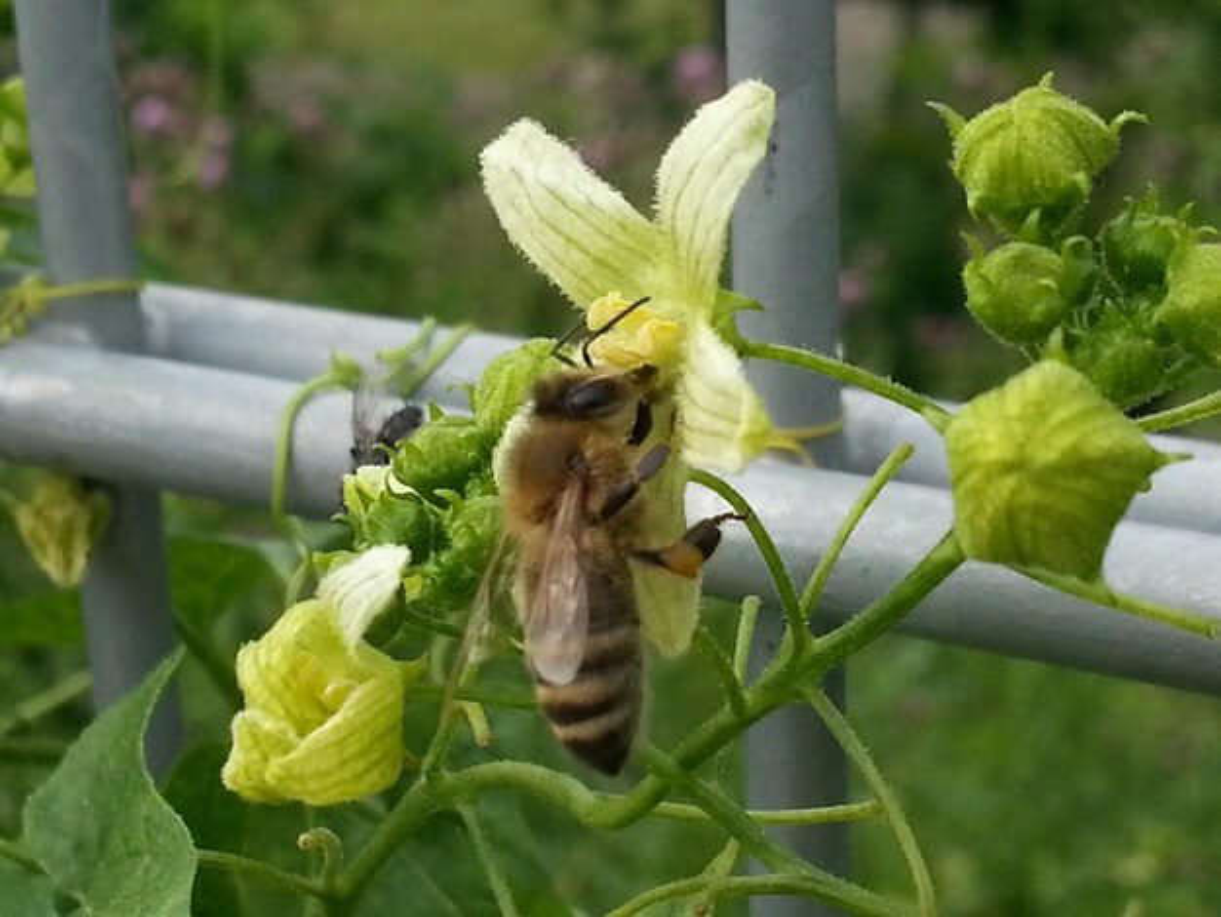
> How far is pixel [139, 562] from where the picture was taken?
Pixel [139, 562] appears at a camera distance of 13.5 cm.
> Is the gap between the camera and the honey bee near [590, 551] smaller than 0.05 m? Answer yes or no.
no
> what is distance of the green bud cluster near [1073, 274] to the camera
The green bud cluster near [1073, 274] has a depth from the camera of 9.7 cm.
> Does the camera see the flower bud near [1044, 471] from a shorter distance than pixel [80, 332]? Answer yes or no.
yes
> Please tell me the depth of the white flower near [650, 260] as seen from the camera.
The distance between the lens and the white flower near [650, 260] is 10.5 cm.
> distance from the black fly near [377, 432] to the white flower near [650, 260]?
The vector from the black fly near [377, 432] to the white flower near [650, 260] has a length of 1.8 cm.
